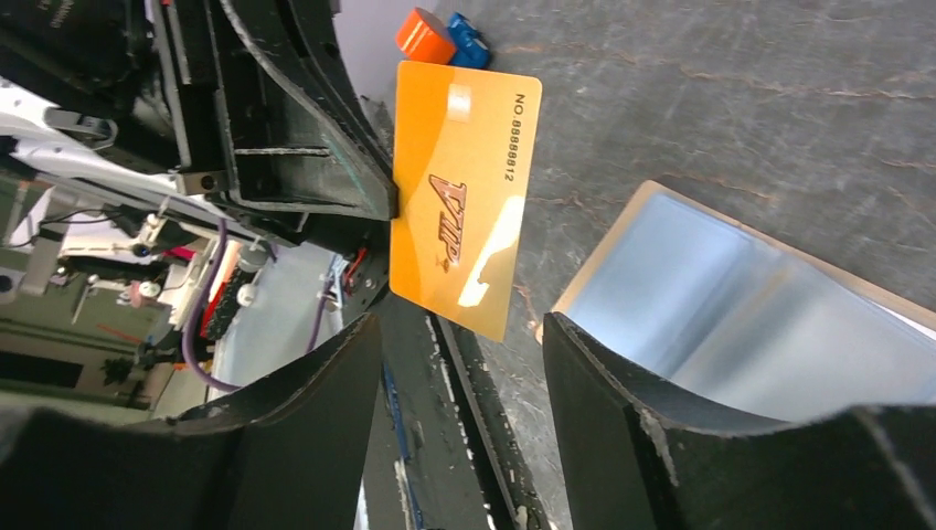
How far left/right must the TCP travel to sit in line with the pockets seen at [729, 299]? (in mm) 107 right
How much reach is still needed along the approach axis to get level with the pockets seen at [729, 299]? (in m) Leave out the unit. 0.029
